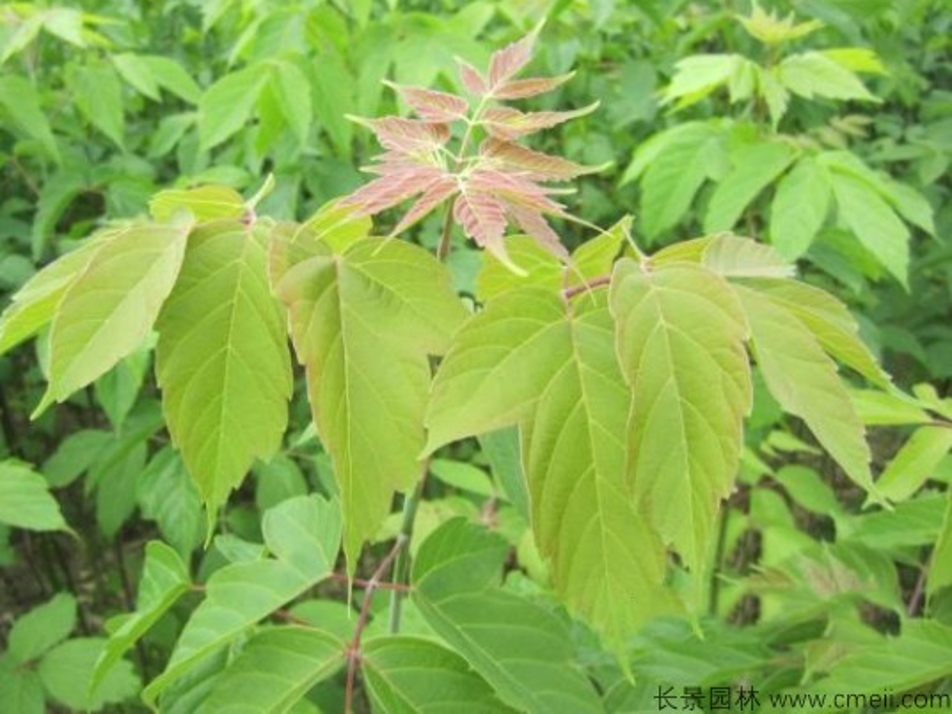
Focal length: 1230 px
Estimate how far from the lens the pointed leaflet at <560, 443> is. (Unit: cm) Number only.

29.2

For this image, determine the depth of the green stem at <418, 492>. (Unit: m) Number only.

0.351

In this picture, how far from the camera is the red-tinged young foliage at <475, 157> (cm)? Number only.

32.0

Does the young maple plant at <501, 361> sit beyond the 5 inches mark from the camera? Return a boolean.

true

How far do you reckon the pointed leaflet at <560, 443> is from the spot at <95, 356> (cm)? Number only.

11.2

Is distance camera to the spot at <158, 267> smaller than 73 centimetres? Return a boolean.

true

